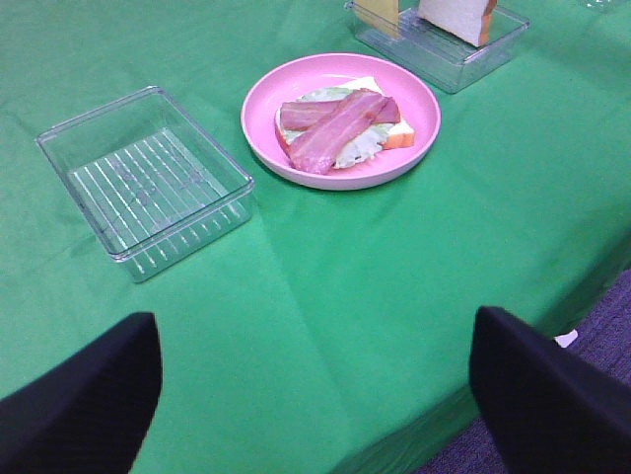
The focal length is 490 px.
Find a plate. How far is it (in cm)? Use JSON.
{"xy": [297, 78], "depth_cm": 57.8}
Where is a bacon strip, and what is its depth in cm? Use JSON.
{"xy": [314, 152], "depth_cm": 48.5}
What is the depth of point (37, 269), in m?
0.432
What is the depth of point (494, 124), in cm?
54.7
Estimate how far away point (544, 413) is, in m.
0.088
